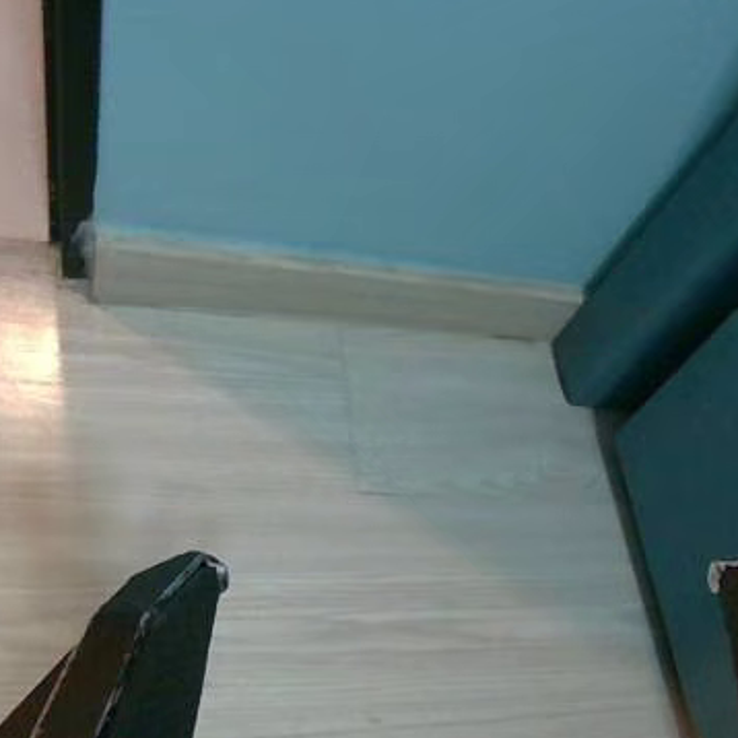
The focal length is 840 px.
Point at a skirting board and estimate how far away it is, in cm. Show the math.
Position in the image: (312, 289)
Edge pixels: (87, 264), (564, 323)
Span in pixels = √((564 − 87)² + (323 − 264)²) = 481 px
Physical span ≈ 45.7 cm
Depth = focal length × physical span ÷ span in pixels = 840 × 45.7 ÷ 481 = 79.8 cm
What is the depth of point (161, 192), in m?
0.654
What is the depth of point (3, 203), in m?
0.754
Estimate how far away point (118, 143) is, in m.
0.610
